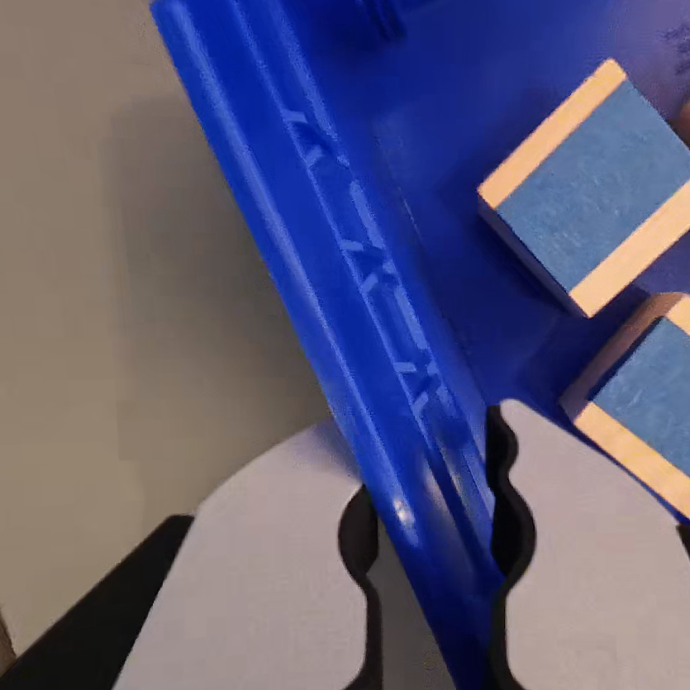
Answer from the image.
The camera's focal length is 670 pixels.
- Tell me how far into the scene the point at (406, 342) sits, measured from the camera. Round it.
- 14 centimetres from the camera.
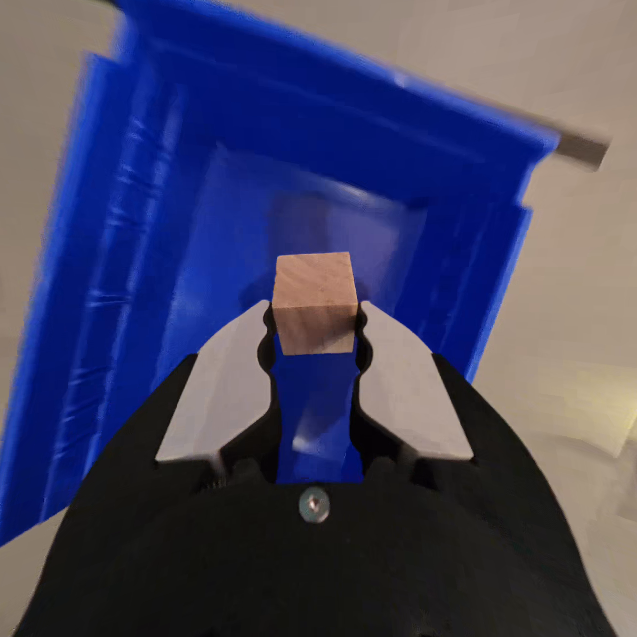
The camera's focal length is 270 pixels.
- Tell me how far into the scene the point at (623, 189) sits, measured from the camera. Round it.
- 24 centimetres from the camera.
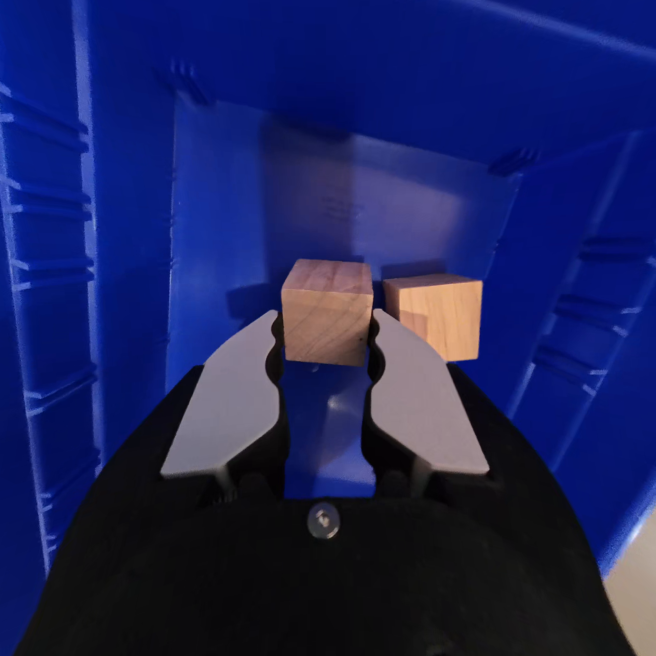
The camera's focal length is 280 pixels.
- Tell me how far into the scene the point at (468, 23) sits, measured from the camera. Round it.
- 7 centimetres from the camera.
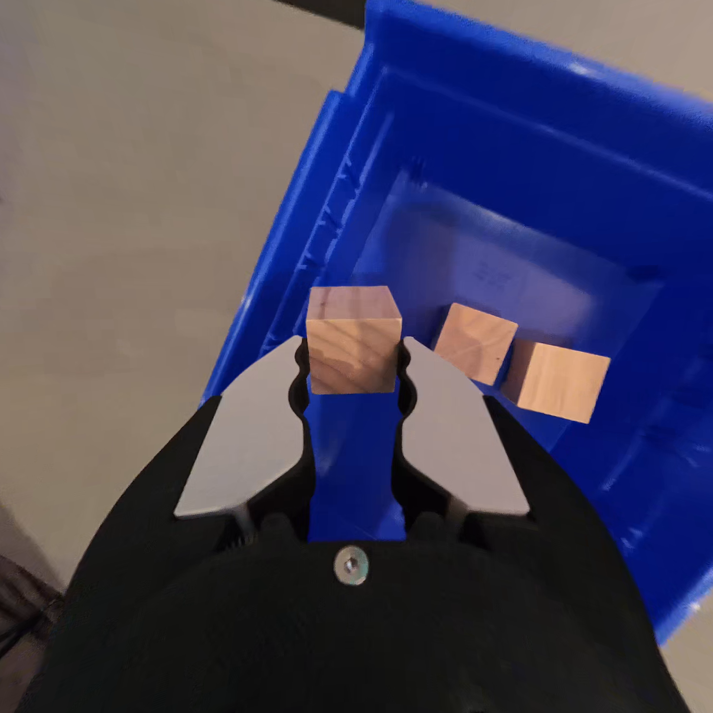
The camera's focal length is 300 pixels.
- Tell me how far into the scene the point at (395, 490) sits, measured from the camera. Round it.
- 8 centimetres from the camera.
